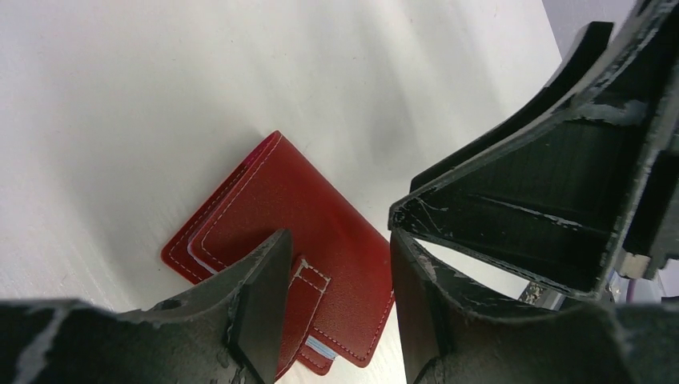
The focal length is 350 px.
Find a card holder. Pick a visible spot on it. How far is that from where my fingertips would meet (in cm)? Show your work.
Where the fingertips would meet: pixel (340, 236), depth ≈ 14.9 cm
Card holder: pixel (296, 216), depth ≈ 15.9 cm
Forward = object depth - fingertip depth = 15.9 - 14.9 = 1.0 cm
Right of the fingertips ≈ -2.0 cm
Down from the fingertips ≈ -0.8 cm
Distance = sqrt(forward^2 + right^2 + down^2) = sqrt(1.0^2 + (-2.0)^2 + (-0.8)^2) = 2.4 cm
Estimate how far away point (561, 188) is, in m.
0.122
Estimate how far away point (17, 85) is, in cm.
12.7
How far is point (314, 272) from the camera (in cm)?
16.0
